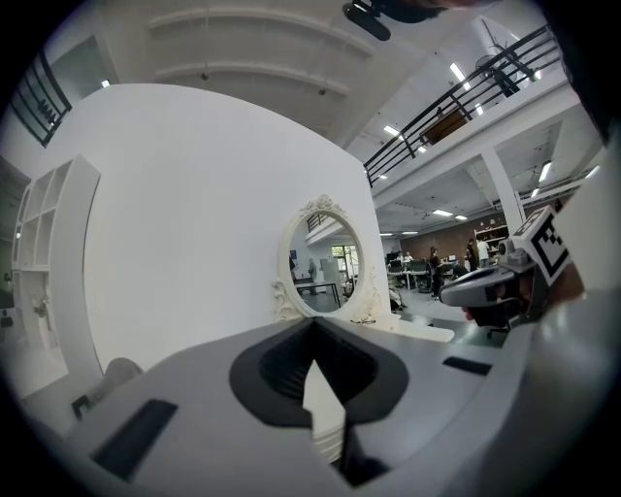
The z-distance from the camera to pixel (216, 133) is 0.68 m.
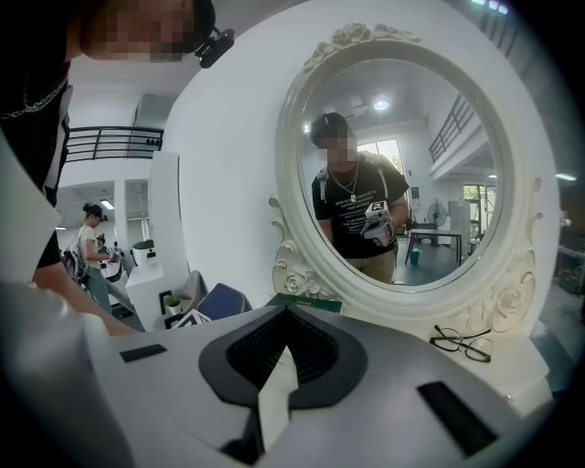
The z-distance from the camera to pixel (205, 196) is 0.65 m.
